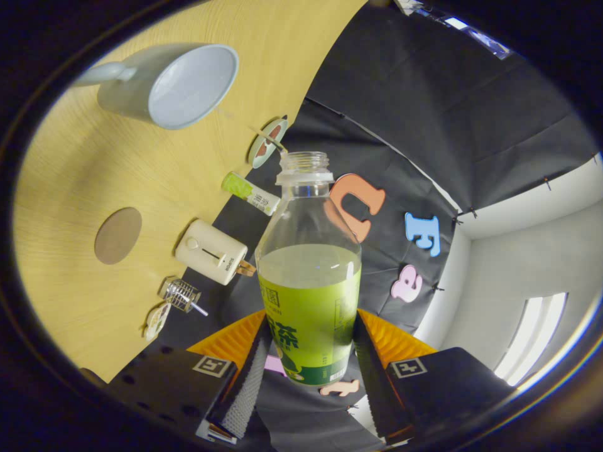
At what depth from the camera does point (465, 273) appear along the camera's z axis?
125.2 cm

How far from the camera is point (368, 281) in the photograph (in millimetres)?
931

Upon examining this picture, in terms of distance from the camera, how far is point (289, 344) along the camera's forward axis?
0.102m

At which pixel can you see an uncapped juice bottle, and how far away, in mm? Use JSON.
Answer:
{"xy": [309, 270], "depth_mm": 92}

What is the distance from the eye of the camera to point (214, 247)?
18.64 inches

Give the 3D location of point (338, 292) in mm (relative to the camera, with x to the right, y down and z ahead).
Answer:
(18, 38, 93)

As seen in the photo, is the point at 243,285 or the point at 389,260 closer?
the point at 243,285

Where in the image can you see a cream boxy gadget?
[212,251]

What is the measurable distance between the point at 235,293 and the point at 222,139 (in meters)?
0.635

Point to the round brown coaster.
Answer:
(118,235)

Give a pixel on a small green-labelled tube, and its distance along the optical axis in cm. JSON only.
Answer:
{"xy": [252, 193], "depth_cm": 54.2}

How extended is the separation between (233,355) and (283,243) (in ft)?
0.235

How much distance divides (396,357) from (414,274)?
115.9 centimetres

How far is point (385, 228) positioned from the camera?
999 mm

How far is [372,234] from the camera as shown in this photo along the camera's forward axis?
971 millimetres

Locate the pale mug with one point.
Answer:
(168, 85)

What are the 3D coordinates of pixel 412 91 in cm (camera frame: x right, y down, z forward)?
(50.4, -74.2, 62.5)

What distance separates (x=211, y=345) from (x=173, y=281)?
58.9 cm

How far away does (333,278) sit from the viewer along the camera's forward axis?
9.2 cm

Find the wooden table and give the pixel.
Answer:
(83,163)

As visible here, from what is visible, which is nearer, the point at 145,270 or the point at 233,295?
the point at 145,270

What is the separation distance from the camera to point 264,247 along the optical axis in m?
0.103

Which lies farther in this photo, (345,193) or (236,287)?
(345,193)
